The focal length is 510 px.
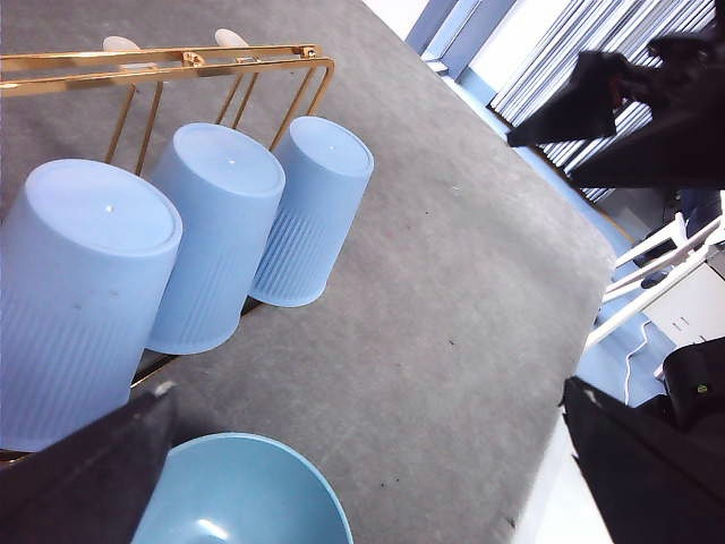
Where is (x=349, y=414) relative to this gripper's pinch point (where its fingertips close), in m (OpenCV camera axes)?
(-0.017, 0.076, 0.259)

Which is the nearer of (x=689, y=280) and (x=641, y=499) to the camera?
(x=641, y=499)

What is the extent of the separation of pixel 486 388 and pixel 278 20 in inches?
22.50

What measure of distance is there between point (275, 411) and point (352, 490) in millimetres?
73

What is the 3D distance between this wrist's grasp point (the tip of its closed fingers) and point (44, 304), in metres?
0.136

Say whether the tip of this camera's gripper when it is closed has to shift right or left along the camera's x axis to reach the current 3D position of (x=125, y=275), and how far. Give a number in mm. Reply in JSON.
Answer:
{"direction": "left", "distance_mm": 92}

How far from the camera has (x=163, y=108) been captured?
0.482 metres

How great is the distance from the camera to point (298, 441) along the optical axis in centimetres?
34.7

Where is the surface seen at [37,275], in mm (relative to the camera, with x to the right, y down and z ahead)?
(-117, 1, 182)

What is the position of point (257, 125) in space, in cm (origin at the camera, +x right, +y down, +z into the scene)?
(-12.0, -15.6, 54.6)

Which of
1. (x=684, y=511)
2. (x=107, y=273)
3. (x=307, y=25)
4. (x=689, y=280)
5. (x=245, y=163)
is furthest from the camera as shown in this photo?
(x=689, y=280)

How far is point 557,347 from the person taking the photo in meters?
0.595

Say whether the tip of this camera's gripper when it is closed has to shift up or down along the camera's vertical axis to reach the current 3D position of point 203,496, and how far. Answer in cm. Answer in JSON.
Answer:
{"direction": "down", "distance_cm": 9.0}

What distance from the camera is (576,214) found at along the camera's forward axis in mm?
882

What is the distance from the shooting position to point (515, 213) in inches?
29.82

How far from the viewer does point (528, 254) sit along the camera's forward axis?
0.700 m

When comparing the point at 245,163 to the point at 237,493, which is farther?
the point at 237,493

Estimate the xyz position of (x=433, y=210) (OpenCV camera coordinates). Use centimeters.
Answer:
(7.7, -7.7, 63.7)

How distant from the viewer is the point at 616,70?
269 millimetres

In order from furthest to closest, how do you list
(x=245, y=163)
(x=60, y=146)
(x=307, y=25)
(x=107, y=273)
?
(x=307, y=25) → (x=60, y=146) → (x=245, y=163) → (x=107, y=273)

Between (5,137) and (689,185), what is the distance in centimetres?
42.8

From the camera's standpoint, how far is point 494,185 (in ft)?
2.562

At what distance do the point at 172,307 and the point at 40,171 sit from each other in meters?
0.097

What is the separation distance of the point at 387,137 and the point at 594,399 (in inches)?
24.42

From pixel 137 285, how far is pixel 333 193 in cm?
13.6

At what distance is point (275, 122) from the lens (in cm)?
56.8

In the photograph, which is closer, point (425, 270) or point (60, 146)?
point (60, 146)
